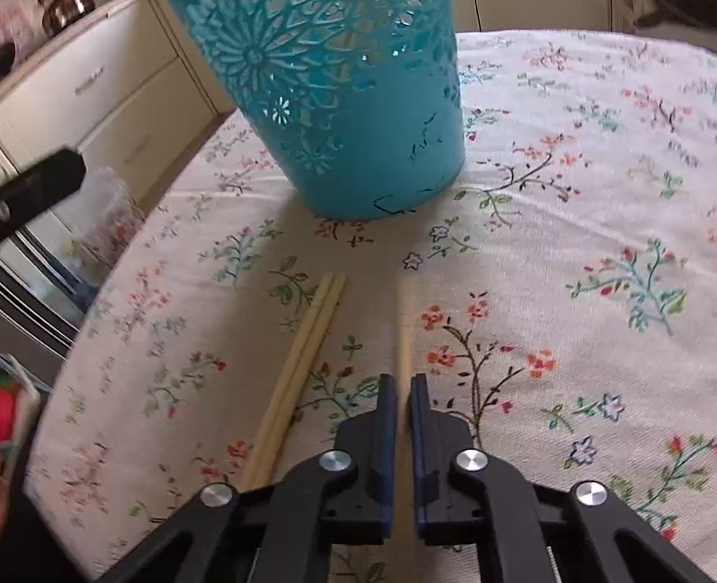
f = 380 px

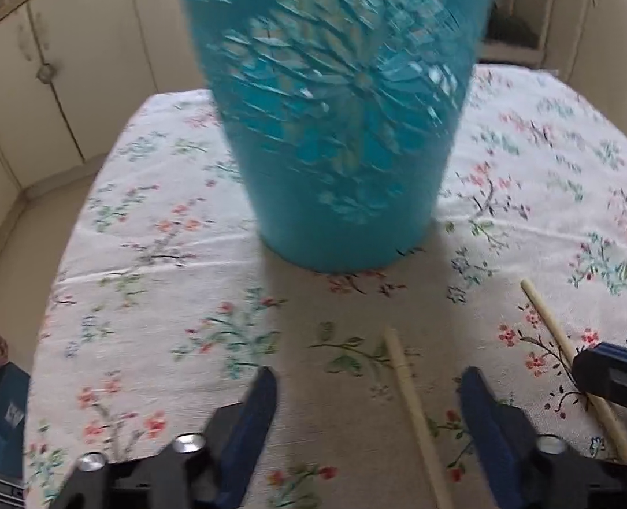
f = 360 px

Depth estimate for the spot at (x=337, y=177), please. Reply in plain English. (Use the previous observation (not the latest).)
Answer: 168 mm, roughly.
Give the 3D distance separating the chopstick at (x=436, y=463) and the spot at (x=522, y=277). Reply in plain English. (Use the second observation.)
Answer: The distance is about 104 mm.
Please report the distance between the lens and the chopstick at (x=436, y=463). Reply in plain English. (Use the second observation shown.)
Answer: It's about 107 mm away.
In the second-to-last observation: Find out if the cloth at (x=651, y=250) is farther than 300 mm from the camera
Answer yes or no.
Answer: No
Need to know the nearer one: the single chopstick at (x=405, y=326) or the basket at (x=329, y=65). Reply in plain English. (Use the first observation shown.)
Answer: That's the basket.
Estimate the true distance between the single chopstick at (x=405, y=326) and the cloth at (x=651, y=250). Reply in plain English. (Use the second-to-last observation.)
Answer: Just about 111 mm.
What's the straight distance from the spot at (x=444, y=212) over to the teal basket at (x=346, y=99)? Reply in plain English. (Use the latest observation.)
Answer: About 118 mm apart.
